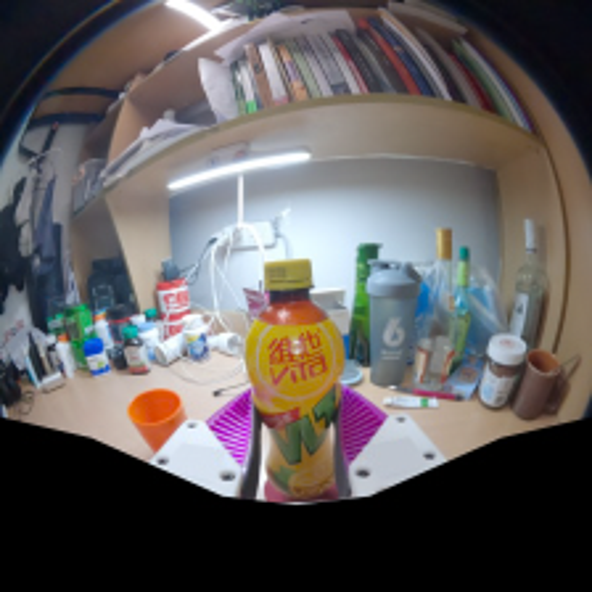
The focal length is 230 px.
> Along the viewing direction, how far away is the spot at <355, 302>? Give it in centimeters.
46.2
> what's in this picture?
A fisheye view of a cluttered desk with a shelf of books above it and a gripper at a drink bottle in front.
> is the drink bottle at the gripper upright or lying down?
It's upright.
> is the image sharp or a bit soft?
It's a bit soft and low-res, with strong fisheye distortion.
> Which of these two is further from the camera: the spot at <260, 347>, the spot at <350, 215>?
spot at <350, 215>
> Which is the more distant of the Vita drink bottle at <297, 376> and the spot at <278, 218>?
spot at <278, 218>
> How far off is the orange cup at <157, 416> from whoever took this picture? Give it in centimeters.
23.6
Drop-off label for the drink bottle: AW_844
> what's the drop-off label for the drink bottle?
The drop-off label is AW_844.
